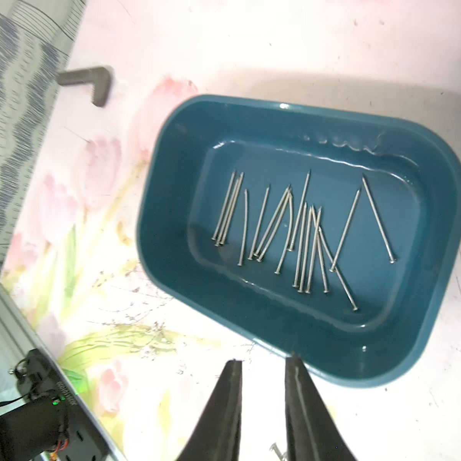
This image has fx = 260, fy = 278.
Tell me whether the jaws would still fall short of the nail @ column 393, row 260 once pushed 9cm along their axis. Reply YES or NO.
YES
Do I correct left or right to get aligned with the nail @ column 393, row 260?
right
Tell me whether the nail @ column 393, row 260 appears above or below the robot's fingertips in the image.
above
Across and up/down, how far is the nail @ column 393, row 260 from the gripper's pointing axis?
right by 10.7cm; down by 3.0cm
